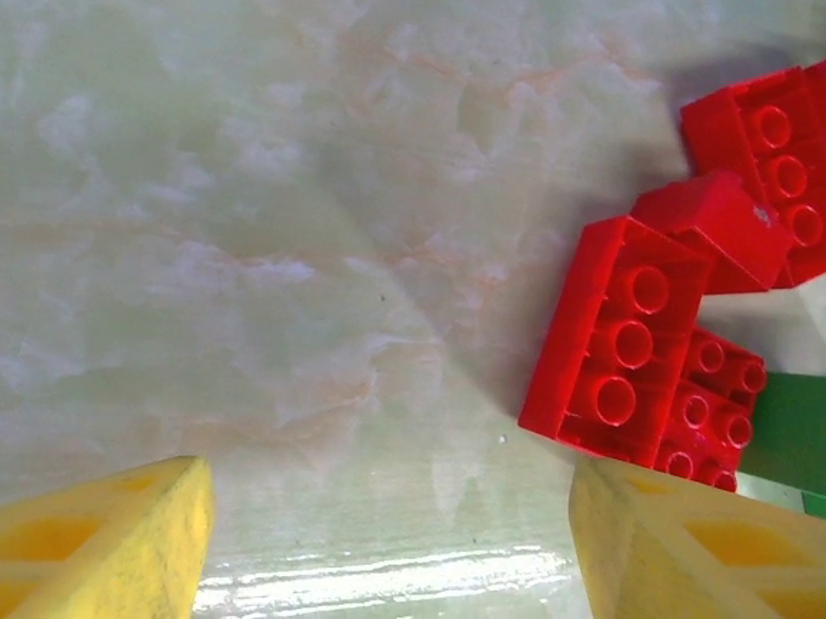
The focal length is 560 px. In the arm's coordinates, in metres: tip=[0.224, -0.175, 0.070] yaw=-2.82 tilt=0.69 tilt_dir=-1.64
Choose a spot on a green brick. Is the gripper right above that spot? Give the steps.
Green brick: pixel (795, 448)
Going straight down, the gripper lands at: (328, 412)
Offset right in the picture ≈ 0.126 m
Offset up in the picture ≈ -0.009 m
Picture right, in the arm's axes = (cos(yaw), sin(yaw)) = (cos(-2.82), sin(-2.82)) = (-0.949, -0.316)
Picture up, in the arm's axes = (-sin(yaw), cos(yaw)) = (0.316, -0.949)
Move = offset right × picture right + offset up × picture up = 0.126 × (-0.949, -0.316) + (-0.009) × (0.316, -0.949) = (-0.122, -0.031) m
Goal = tip + move = (0.224, -0.175) + (-0.122, -0.031) = (0.102, -0.206) m
Distance to move = √((-0.122)² + (-0.031)²) = 0.126 m
Lined up (within 0.02 m)? 0.126 ≥ 0.02, so no
